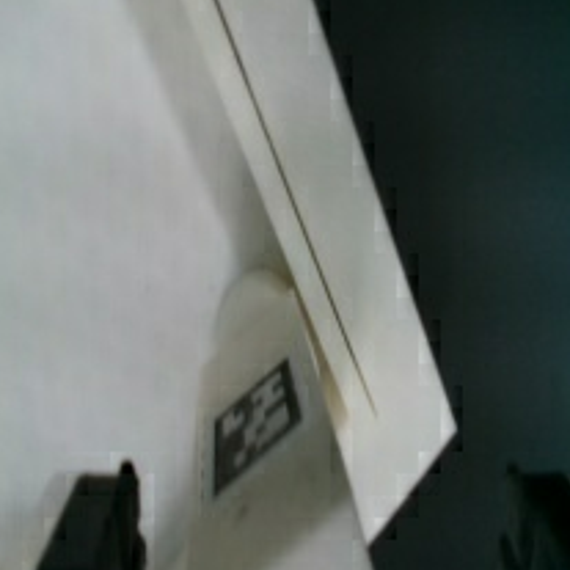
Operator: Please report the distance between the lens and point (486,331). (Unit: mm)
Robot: Point (486,331) sits about 169 millimetres away.
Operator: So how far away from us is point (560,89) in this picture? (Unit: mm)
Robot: Roughly 157 millimetres from the viewpoint.
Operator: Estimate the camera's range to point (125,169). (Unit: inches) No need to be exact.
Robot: The camera is 5 inches from point (125,169).
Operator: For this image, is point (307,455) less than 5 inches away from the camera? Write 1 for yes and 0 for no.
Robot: 1
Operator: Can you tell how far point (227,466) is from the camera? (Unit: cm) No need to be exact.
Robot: Close to 9 centimetres.
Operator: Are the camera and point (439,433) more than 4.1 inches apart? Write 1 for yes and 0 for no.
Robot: 1
